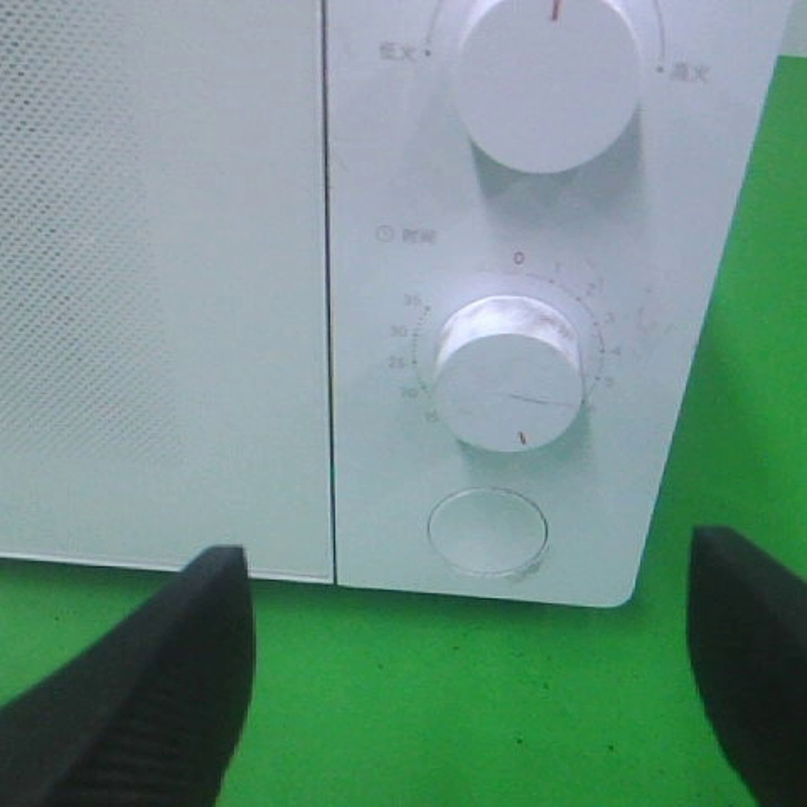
What is the depth gap between the gripper fingertips and the timer knob at [507, 386], along the approach direction only?
A. 4.3 cm B. 8.5 cm C. 16.6 cm
B
What's the approach-axis offset to the power knob at [553, 76] from the fingertips?
A. 6.8 cm B. 3.1 cm
A
side-to-side offset of the round button at [491, 531] from fingertips
1.1 cm to the right
